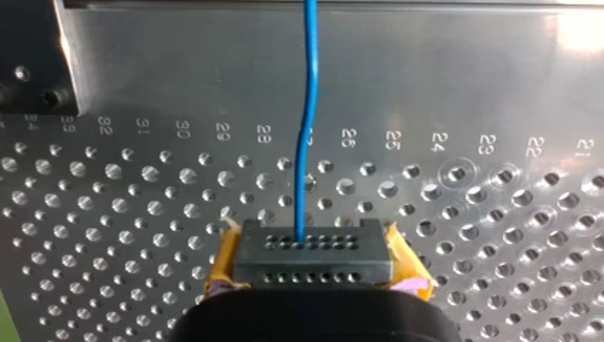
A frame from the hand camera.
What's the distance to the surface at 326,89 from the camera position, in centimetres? That's 18.8 cm.
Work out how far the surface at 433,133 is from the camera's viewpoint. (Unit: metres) 0.190 m.
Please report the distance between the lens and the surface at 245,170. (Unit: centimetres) Close to 21.1 cm.
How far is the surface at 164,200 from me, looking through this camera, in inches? About 8.9 in from the camera.
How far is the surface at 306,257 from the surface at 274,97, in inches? Best guess: 4.2 in.
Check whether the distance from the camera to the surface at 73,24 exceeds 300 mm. no
